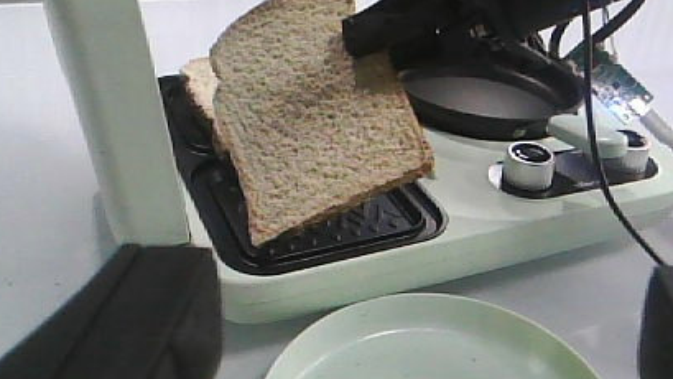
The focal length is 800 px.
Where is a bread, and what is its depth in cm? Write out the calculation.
Location: (316, 124)
Edges: (221, 143), (391, 67)
Size in the image = √((391 − 221)² + (143 − 67)²) = 186 px
Physical size ≈ 10.1 cm
Depth = focal length × physical size ÷ size in the image = 800 × 10.1 ÷ 186 = 43.4 cm
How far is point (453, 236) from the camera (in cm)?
47.0
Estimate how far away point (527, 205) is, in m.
0.509
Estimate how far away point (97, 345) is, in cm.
8.1
